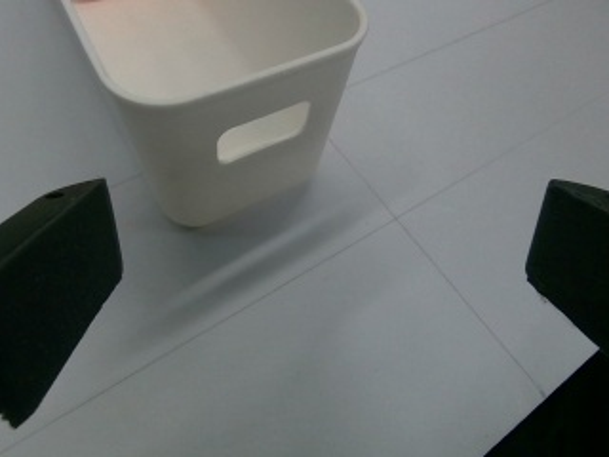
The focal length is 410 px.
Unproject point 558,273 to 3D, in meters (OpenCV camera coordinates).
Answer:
(0.051, 0.009, 0.083)

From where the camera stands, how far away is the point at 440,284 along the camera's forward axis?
209mm

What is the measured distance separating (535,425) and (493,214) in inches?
4.25

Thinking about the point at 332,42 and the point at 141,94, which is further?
the point at 141,94

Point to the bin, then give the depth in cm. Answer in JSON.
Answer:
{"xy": [227, 115], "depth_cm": 14.0}

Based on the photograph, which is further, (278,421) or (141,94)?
(141,94)

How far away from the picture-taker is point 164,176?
16.2 centimetres

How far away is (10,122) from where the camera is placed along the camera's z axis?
0.744ft

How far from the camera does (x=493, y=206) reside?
0.236 m

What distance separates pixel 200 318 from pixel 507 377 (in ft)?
0.470

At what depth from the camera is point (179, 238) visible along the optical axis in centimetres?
20.5

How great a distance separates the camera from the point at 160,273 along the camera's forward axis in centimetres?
19.6

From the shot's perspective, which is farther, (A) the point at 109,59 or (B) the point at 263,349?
(A) the point at 109,59

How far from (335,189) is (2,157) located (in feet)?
0.590

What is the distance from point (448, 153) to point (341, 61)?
127mm

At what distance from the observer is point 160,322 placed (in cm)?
18.5

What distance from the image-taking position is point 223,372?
0.583 feet

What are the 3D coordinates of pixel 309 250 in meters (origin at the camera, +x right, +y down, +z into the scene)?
(0.002, 0.011, 0.210)
